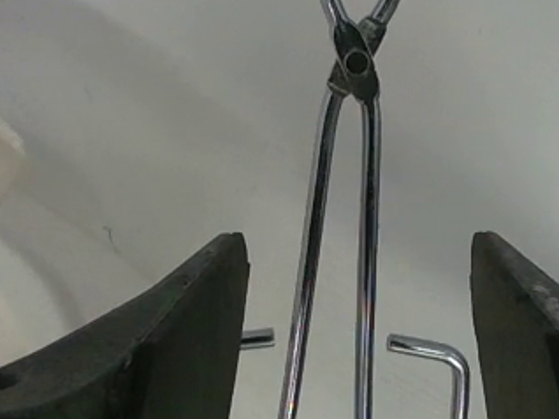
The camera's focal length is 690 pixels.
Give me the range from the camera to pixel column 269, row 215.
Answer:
~37.7 cm
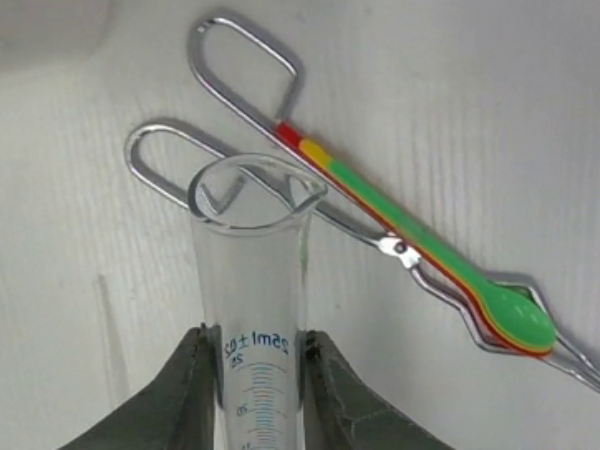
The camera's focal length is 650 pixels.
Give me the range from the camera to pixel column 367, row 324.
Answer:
~28.2 cm
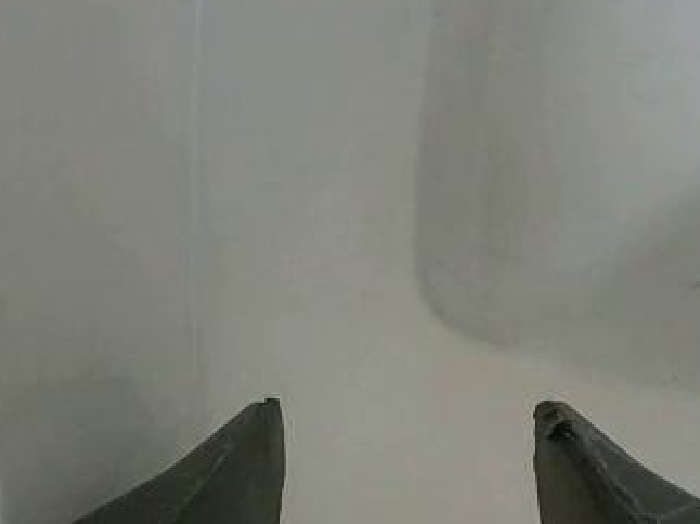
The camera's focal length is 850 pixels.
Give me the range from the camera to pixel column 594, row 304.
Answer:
~25.8 cm
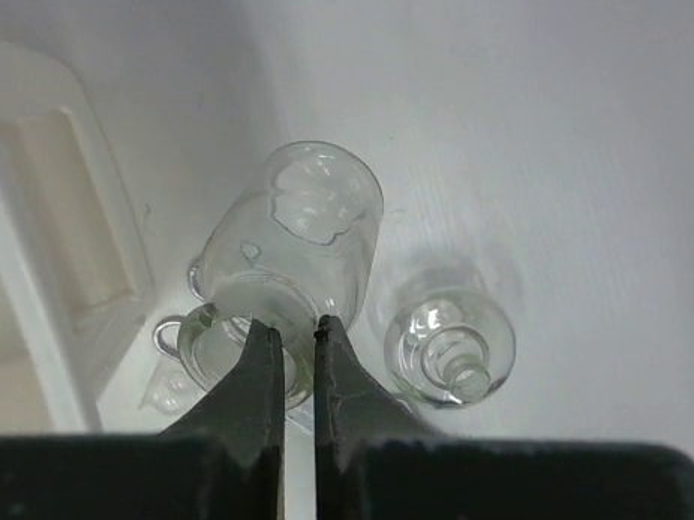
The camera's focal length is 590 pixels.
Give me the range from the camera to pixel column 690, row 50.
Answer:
~36.0 cm
